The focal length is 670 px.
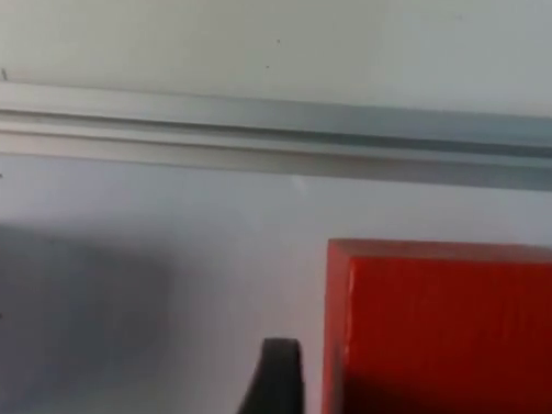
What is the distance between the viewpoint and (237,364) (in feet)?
0.519

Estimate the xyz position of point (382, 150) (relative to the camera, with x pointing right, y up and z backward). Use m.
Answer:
(0.025, 0.013, -0.158)

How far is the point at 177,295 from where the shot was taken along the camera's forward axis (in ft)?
0.519

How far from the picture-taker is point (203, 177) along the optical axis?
0.158m

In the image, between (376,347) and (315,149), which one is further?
(315,149)

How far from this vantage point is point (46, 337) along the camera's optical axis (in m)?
0.159

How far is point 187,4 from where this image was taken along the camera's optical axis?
0.162 m

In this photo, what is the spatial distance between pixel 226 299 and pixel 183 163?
0.111 ft

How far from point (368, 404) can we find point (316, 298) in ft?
0.173

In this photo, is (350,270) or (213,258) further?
(213,258)

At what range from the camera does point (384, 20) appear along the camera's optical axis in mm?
161

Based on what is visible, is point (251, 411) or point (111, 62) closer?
point (251, 411)

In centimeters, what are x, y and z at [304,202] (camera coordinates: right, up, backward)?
(0.7, 0.1, -15.8)

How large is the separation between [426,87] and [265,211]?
0.158 ft

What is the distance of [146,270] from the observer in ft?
0.519

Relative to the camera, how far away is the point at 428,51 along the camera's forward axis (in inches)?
6.32

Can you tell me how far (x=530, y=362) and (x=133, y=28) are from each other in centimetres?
11.5

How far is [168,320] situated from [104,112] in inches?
2.03

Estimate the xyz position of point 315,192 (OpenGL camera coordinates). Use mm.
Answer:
(9, 3, -158)

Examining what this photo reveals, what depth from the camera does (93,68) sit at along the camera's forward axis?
6.34 inches

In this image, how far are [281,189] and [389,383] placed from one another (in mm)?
63
